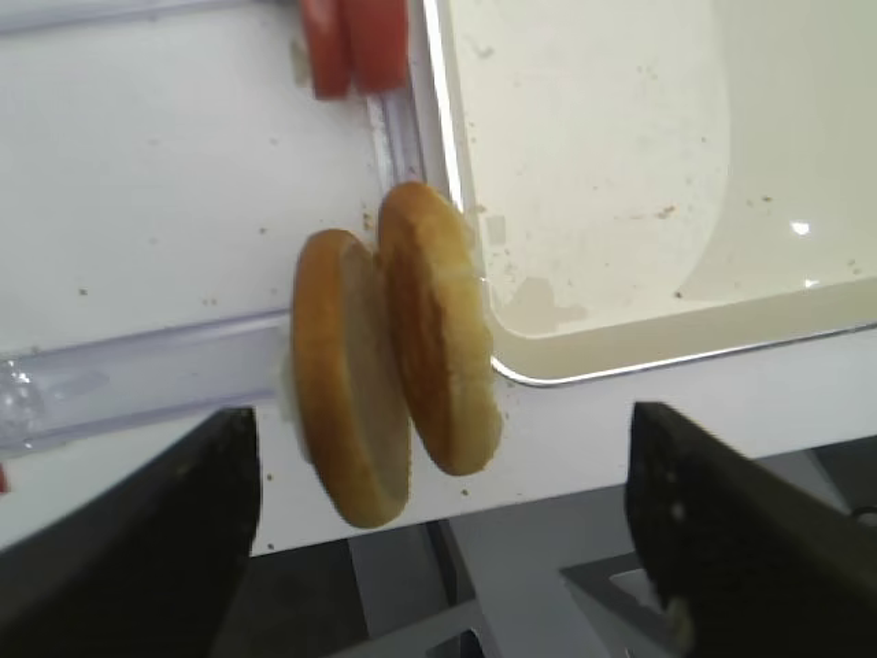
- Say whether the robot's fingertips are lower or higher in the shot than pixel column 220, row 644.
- Higher
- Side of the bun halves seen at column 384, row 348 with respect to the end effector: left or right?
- Left
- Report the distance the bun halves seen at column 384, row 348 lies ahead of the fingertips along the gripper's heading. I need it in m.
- 0.079 meters
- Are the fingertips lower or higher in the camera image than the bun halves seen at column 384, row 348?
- Lower
